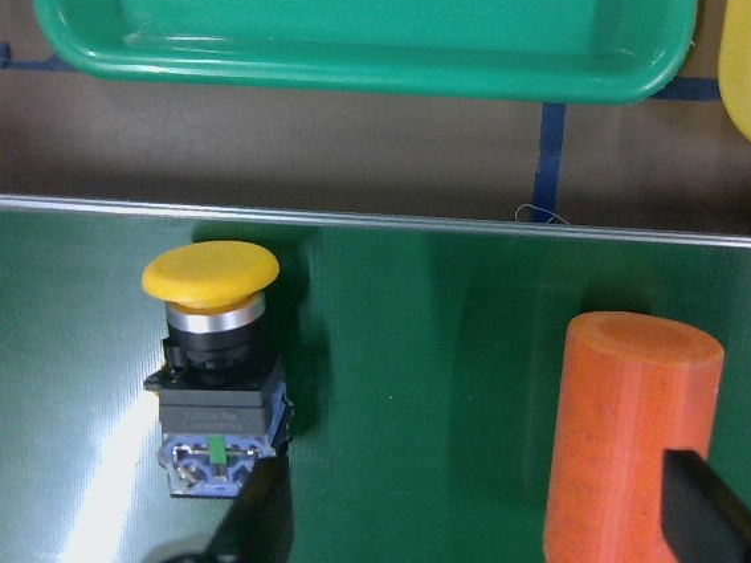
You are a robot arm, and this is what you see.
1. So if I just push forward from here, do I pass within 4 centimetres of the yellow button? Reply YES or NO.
NO
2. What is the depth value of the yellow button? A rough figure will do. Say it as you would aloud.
Eighteen centimetres
